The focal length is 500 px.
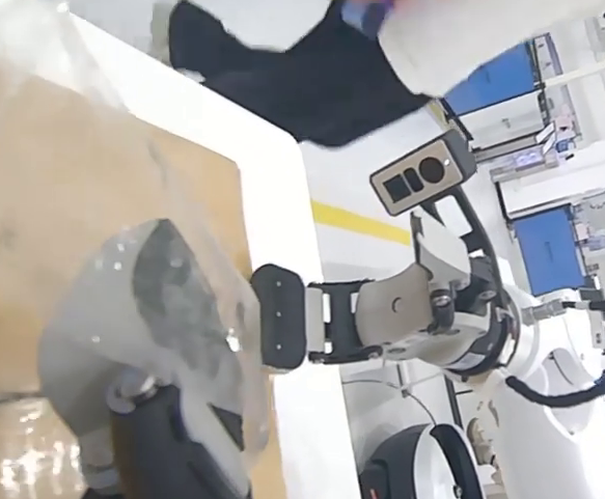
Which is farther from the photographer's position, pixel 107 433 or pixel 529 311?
pixel 529 311

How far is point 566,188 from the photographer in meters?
5.45

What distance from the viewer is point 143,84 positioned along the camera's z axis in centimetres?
50.0

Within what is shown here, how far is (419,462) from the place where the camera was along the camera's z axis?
171.8 cm

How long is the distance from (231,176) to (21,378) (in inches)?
6.24

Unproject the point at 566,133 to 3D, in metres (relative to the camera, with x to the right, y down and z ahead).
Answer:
(3.082, -1.390, 5.342)

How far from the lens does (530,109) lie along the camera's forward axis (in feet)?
15.82

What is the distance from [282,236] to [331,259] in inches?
60.82

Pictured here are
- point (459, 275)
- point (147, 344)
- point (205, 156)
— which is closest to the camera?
point (147, 344)

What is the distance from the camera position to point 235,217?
285 millimetres

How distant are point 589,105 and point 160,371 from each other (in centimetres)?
653.5

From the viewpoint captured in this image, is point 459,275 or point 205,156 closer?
point 459,275

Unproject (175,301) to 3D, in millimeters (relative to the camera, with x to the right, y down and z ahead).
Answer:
(-23, 10, 102)

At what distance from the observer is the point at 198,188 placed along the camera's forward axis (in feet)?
0.88

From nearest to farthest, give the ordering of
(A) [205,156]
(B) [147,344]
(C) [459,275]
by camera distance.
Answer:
(B) [147,344]
(C) [459,275]
(A) [205,156]

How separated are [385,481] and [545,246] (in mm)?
4557

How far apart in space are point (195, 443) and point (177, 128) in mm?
480

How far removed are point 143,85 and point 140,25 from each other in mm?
1164

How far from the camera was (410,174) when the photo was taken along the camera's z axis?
12.66 inches

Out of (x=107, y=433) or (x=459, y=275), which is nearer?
(x=107, y=433)

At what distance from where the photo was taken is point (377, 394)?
215.7 cm

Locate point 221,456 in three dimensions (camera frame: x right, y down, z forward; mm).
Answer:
(-13, 34, 88)

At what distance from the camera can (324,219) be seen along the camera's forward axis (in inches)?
87.48
